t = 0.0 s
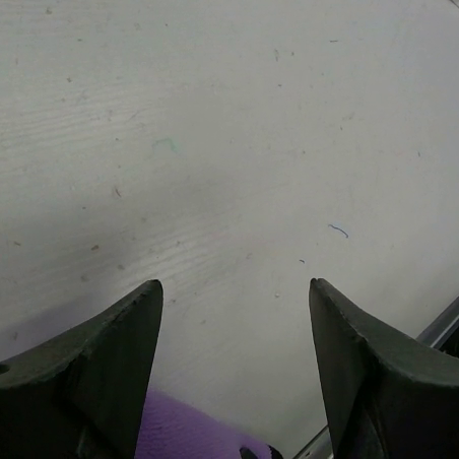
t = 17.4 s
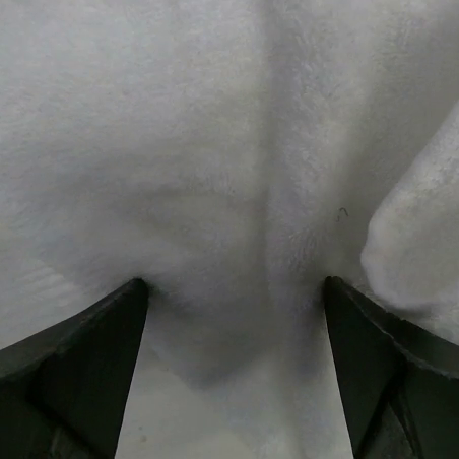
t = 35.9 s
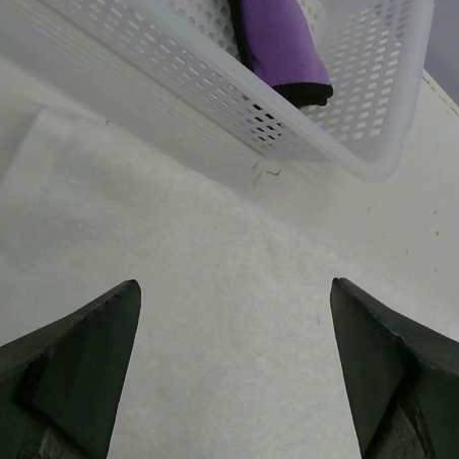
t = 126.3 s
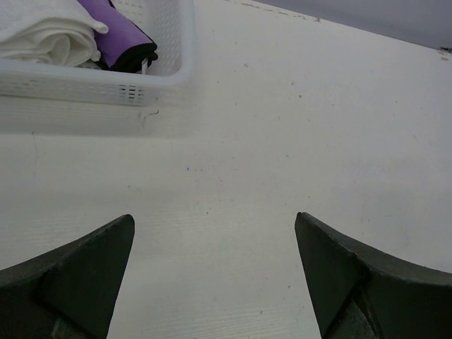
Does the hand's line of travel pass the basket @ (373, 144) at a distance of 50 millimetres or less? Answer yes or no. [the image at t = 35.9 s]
no
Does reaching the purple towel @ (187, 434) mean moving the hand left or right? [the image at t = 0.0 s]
left
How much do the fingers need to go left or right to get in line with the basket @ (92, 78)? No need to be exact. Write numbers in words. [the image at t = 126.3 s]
left by one hundred eighteen millimetres
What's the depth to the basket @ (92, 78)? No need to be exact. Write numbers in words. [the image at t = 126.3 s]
two hundred fifty-one millimetres
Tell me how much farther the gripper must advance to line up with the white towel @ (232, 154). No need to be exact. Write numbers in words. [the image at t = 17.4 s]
twenty-seven millimetres
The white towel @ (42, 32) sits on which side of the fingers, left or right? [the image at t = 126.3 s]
left
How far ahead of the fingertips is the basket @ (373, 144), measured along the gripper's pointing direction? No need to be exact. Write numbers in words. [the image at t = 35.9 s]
one hundred forty-nine millimetres
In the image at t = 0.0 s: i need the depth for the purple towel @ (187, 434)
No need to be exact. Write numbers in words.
two hundred two millimetres
